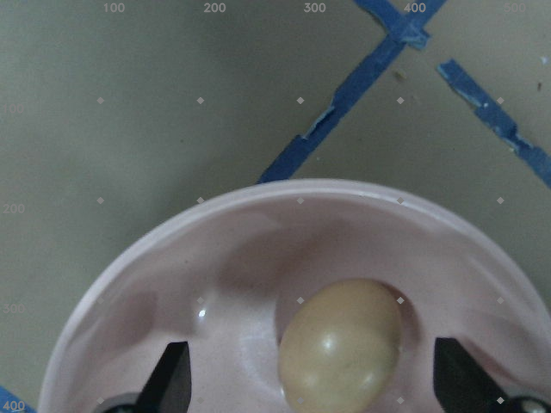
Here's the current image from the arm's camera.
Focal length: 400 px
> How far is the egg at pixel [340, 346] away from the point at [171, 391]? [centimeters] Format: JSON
{"answer_cm": 6.2}
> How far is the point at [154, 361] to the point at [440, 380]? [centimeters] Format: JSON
{"answer_cm": 10.7}
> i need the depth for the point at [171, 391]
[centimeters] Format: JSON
{"answer_cm": 12.2}
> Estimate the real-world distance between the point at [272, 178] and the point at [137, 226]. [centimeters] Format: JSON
{"answer_cm": 6.1}
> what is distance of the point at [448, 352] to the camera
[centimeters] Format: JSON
{"answer_cm": 13.3}
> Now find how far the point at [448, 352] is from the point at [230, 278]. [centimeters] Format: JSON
{"answer_cm": 8.6}
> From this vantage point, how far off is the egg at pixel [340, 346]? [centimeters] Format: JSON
{"answer_cm": 14.9}
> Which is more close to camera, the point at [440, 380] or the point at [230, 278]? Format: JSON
{"answer": "point at [440, 380]"}
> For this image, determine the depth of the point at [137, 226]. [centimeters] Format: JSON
{"answer_cm": 17.1}
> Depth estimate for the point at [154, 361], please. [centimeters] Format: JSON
{"answer_cm": 15.7}
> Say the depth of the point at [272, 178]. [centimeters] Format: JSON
{"answer_cm": 17.2}
